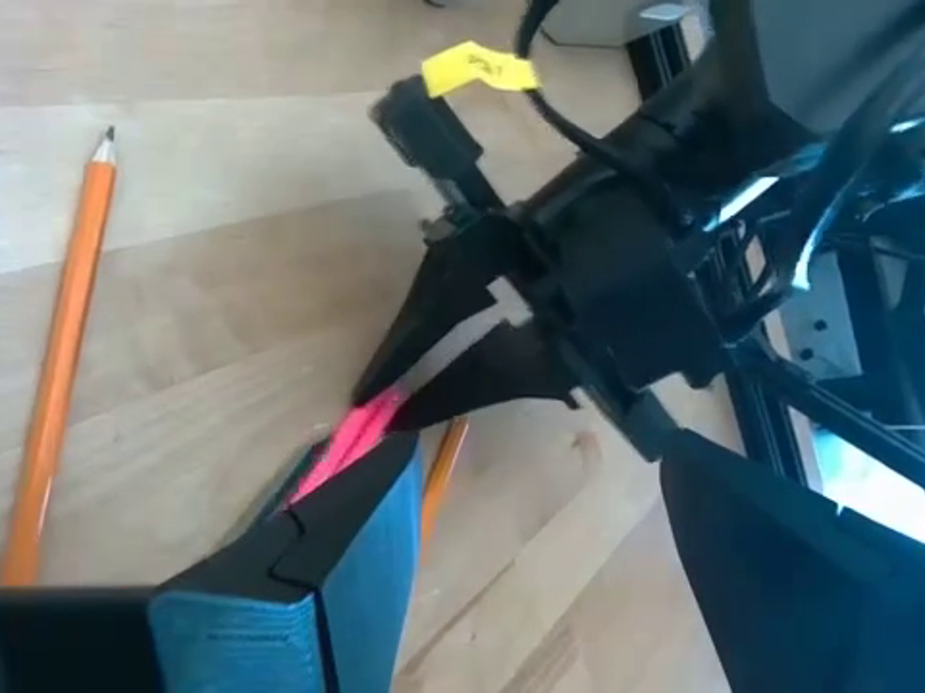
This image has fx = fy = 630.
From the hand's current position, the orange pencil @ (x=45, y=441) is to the left.
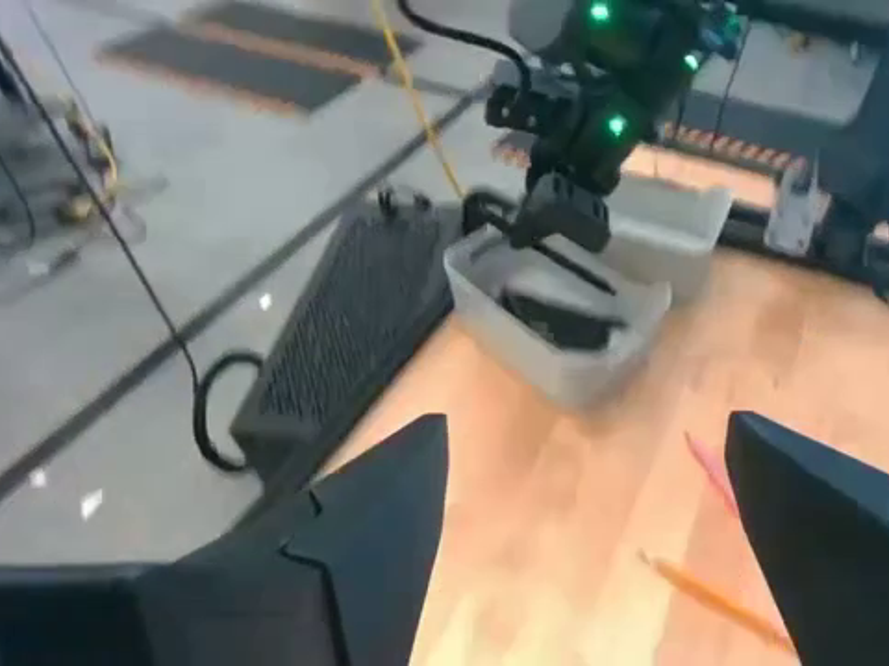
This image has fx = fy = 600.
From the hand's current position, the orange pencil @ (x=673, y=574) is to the right.
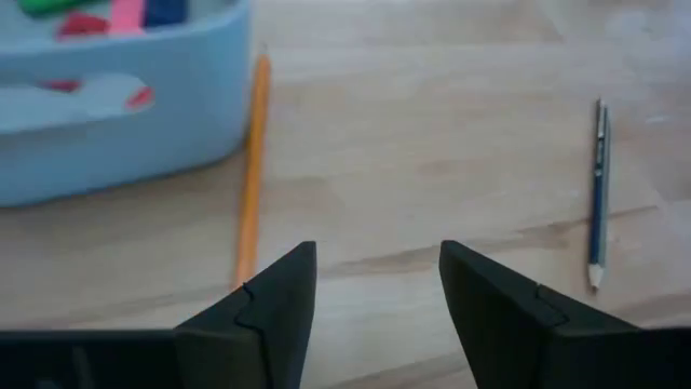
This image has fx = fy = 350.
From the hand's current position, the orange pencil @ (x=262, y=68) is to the left.
